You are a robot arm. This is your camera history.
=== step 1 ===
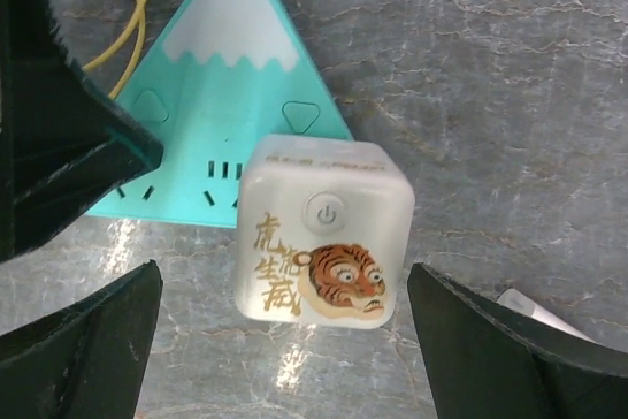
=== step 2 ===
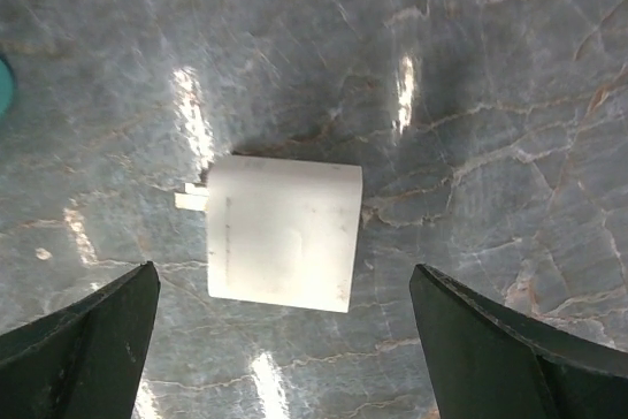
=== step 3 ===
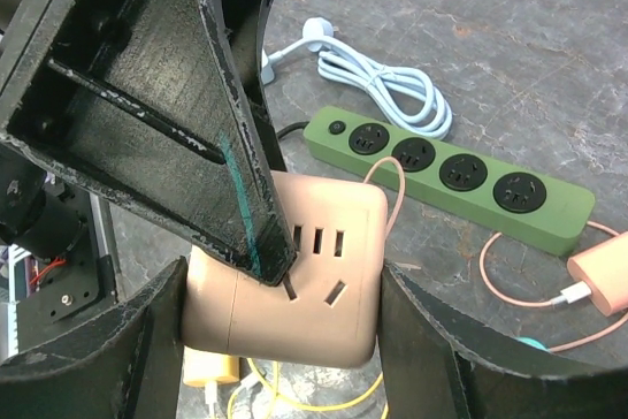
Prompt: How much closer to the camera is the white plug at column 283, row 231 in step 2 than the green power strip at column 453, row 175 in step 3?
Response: 19.9 centimetres.

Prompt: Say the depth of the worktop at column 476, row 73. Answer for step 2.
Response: 16.4 centimetres.

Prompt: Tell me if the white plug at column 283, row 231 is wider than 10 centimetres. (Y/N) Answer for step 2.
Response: N.

